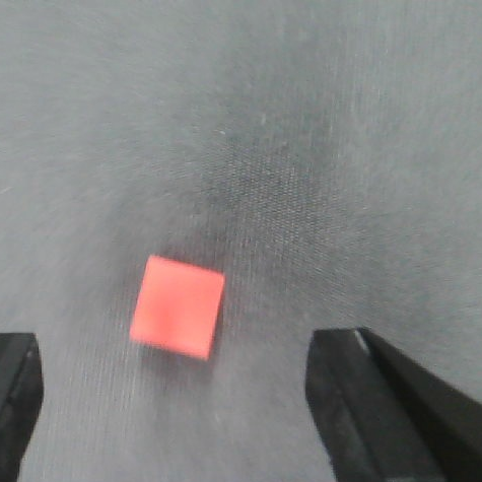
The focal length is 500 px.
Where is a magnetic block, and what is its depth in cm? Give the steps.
Location: (179, 303)
Endpoints: (167, 349), (189, 264)
Span in the image = √((189 − 167)² + (349 − 264)²) = 88 px
True span ≈ 3.9 cm
Depth = focal length × true span / span in the image = 500 × 3.9 / 88 = 22.2 cm
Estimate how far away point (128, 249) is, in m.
0.264
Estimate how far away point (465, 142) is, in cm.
25.8
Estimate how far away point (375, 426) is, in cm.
8.4
